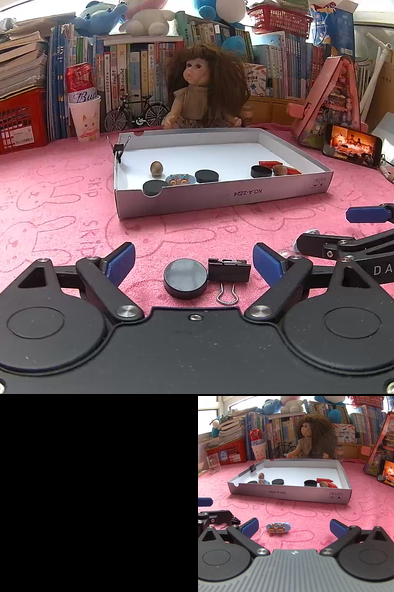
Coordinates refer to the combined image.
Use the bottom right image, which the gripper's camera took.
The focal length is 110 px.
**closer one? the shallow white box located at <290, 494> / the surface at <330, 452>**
That would be the shallow white box located at <290, 494>.

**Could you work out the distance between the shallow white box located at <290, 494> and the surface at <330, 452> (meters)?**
Around 0.297 meters.

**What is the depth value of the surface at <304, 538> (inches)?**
6.2 inches.

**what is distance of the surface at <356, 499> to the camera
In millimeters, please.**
That's 228 millimeters.

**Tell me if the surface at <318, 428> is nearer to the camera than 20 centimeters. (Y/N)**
N

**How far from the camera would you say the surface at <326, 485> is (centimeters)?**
Somewhere near 27.0 centimeters.

